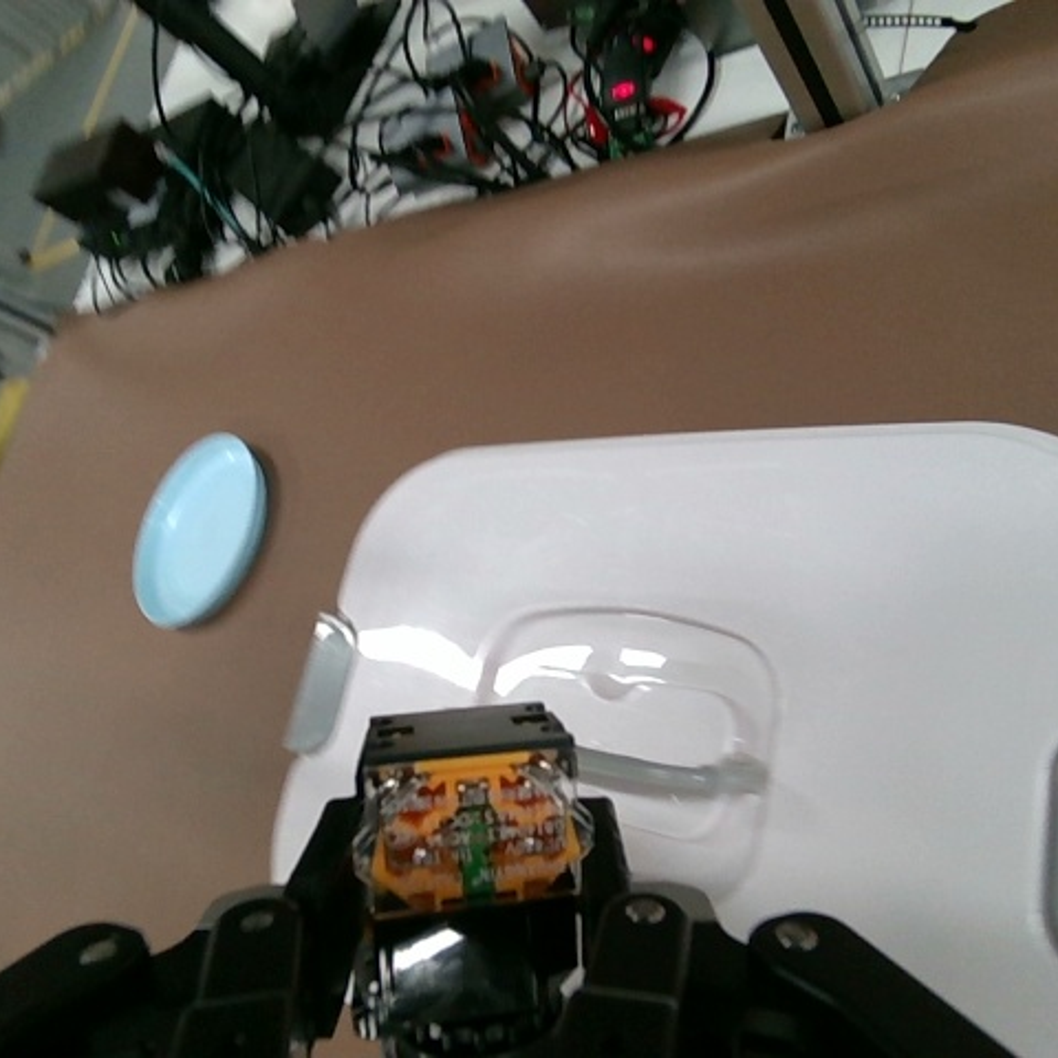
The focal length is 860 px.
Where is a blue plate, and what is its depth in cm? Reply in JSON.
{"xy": [203, 523], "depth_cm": 78.8}
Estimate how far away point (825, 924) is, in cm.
10.9
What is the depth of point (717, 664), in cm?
28.6
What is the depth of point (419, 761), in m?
0.132
